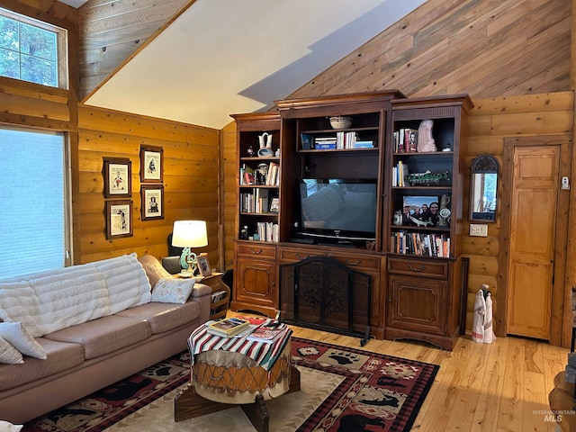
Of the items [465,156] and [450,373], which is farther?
[465,156]

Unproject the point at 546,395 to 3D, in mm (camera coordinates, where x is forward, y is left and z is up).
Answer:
(3248, -1871, -1298)

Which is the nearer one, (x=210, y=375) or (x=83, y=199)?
(x=210, y=375)

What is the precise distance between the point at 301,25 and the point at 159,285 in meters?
2.80

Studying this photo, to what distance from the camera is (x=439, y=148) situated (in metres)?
4.47

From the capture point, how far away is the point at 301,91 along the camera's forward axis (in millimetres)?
5480

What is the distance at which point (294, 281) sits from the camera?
4.79 m

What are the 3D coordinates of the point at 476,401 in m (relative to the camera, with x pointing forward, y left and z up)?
(3.14, -1.32, -1.30)

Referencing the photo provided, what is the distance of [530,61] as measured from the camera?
430 cm

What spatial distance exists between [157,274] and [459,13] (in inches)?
156

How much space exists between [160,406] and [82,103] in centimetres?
278

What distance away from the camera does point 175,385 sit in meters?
3.30

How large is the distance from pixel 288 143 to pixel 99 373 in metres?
2.93

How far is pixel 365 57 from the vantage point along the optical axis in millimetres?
5078

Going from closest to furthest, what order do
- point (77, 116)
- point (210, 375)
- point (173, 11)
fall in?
1. point (210, 375)
2. point (173, 11)
3. point (77, 116)

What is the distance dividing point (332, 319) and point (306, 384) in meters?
1.31

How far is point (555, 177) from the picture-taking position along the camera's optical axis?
4199 mm

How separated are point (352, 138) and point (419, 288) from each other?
1632 millimetres

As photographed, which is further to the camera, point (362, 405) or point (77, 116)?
point (77, 116)

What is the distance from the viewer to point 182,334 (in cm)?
386

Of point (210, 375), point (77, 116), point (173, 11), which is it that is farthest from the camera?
point (77, 116)

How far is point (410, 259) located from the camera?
14.0 feet

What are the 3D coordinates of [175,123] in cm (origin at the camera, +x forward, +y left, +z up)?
(531, 133, 109)
